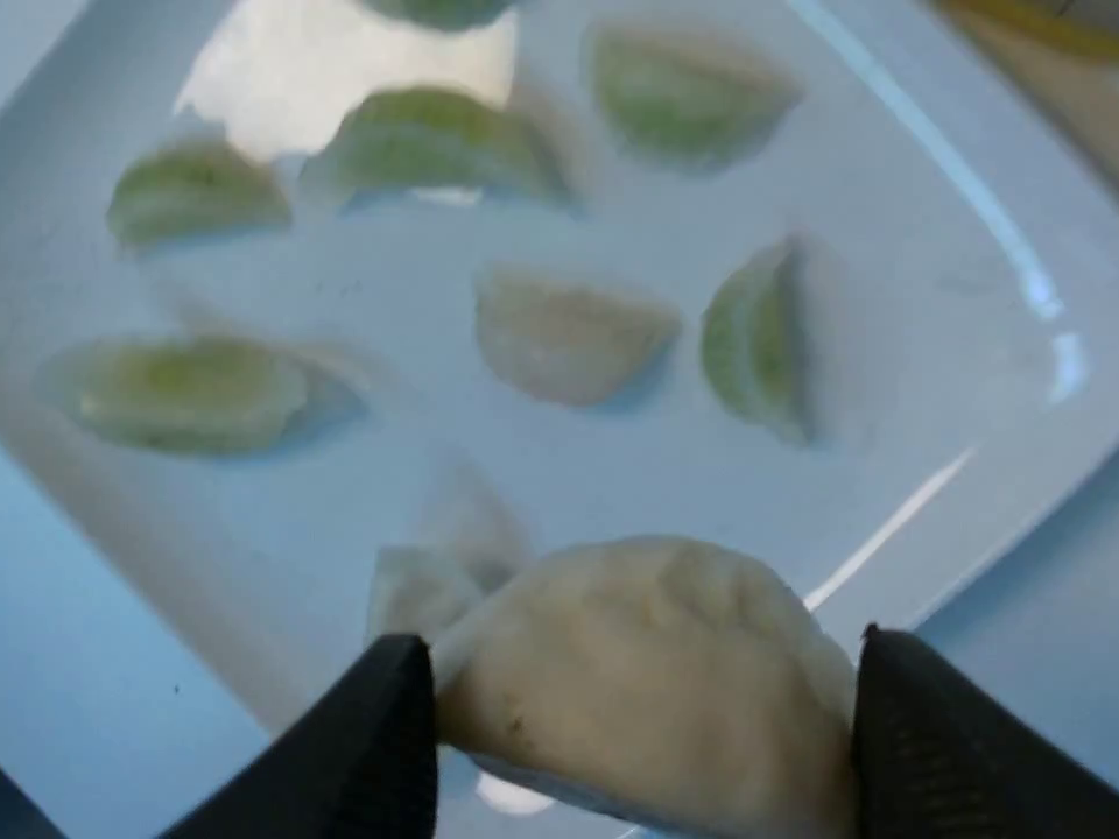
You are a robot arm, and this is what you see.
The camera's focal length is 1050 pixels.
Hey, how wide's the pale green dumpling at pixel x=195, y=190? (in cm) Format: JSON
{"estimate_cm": 2.3}
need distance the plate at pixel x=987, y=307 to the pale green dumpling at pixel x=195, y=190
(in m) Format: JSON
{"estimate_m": 0.188}
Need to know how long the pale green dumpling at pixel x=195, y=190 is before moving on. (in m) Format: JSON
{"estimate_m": 0.043}
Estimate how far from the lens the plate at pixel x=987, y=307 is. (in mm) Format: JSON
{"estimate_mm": 226}
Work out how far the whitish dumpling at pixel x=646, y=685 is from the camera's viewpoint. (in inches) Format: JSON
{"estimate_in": 4.0}
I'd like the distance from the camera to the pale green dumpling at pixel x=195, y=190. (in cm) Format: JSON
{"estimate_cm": 26.1}
